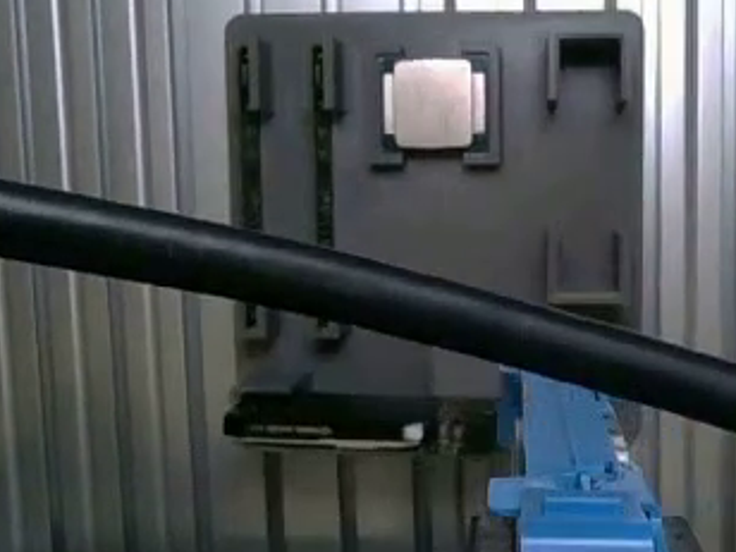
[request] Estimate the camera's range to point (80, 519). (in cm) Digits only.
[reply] 52.7
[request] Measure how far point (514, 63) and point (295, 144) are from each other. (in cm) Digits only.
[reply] 11.7
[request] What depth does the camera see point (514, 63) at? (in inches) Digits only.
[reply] 18.1
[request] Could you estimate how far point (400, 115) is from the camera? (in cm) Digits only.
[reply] 45.9
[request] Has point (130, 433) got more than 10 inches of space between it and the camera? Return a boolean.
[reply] true
